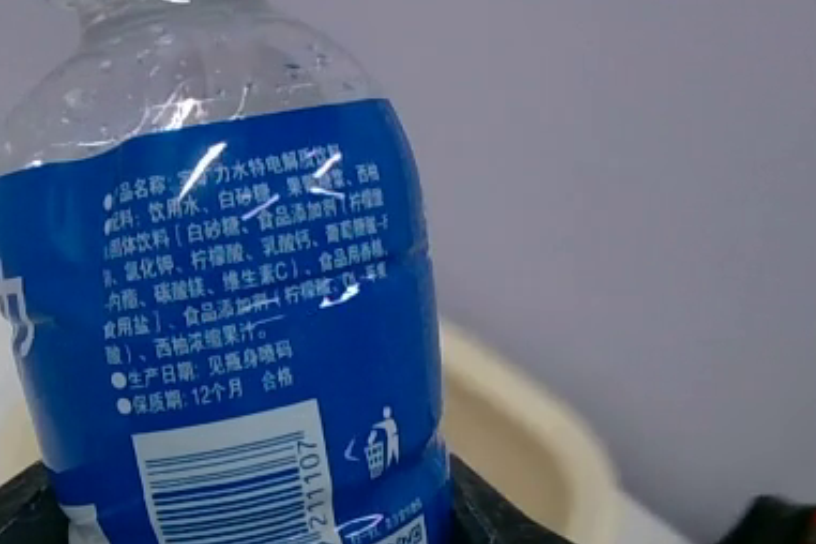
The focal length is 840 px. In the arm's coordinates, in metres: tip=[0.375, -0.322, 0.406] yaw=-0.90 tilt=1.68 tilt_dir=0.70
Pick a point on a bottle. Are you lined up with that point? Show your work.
Bottle: at (225, 386)
Where the gripper would land if lowered vertically: (265, 465)
Error right in the picture ≈ -0.015 m
Error up in the picture ≈ -0.028 m (as if seen from straight overhead; perspective puts the point's pixel above the landing spot)
Picture right, in the arm's axes = (cos(yaw), sin(yaw)) = (cos(-0.90), sin(-0.90)) = (0.622, -0.783)
Picture up, in the arm's axes = (-sin(yaw), cos(yaw)) = (0.783, 0.622)
Move = error right · picture right + error up · picture up = -0.015 · (0.622, -0.783) + (-0.028) · (0.783, 0.622) = (-0.031, -0.006) m
Target = tip + move = (0.375, -0.322) + (-0.031, -0.006) = (0.344, -0.328) m
Distance to move = √((-0.031)² + (-0.006)²) = 0.032 m
Lined up (within 0.02 m)? 0.032 ≥ 0.02, so no
